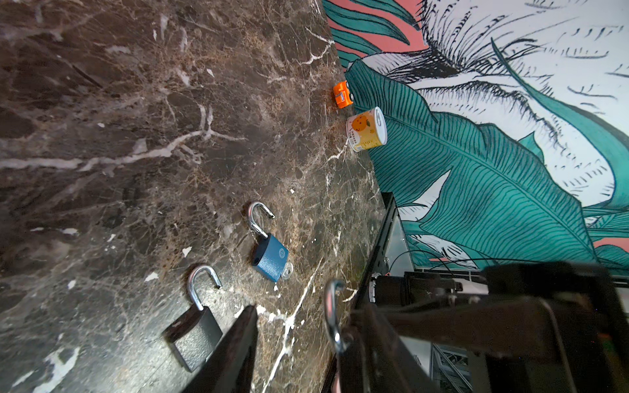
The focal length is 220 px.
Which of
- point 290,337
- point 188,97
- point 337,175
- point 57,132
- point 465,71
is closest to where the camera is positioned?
point 57,132

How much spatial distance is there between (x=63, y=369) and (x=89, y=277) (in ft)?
0.148

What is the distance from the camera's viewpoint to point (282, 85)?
31.7 cm

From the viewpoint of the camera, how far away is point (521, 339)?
3.34 inches

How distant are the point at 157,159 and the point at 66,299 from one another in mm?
97

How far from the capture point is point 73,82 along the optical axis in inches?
5.59

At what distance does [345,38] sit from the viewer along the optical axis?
1.800 ft

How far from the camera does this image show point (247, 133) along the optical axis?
25.3 cm

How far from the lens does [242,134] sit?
24.6cm

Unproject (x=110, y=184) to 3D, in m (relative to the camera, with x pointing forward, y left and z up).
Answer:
(0.150, 0.134, 0.003)

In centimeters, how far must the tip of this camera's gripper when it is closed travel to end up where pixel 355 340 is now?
2.6

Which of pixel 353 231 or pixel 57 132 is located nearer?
pixel 57 132

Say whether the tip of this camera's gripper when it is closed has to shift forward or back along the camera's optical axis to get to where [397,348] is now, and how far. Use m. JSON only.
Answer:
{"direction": "back", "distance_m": 0.026}

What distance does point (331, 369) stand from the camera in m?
0.315

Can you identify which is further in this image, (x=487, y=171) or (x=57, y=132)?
(x=487, y=171)

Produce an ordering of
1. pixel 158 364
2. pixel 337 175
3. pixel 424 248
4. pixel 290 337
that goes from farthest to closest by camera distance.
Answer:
pixel 424 248 → pixel 337 175 → pixel 290 337 → pixel 158 364

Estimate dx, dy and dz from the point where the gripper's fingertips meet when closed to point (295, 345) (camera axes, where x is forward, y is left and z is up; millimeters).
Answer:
(173, 14, -125)

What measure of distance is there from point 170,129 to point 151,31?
7.7cm

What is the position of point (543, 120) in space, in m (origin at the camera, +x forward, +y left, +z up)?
(0.445, -0.477, 0.130)

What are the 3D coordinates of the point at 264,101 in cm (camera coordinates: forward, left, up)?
(28.3, 5.5, 10.6)

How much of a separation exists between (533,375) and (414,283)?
0.988ft

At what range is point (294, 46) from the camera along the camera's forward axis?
354 mm

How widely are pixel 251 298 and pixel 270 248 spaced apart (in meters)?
0.050

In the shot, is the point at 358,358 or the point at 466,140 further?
the point at 466,140

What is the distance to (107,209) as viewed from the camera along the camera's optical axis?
0.147m

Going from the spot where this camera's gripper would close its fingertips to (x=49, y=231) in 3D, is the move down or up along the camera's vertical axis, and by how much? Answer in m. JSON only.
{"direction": "up", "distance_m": 0.028}

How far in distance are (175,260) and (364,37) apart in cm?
58.1
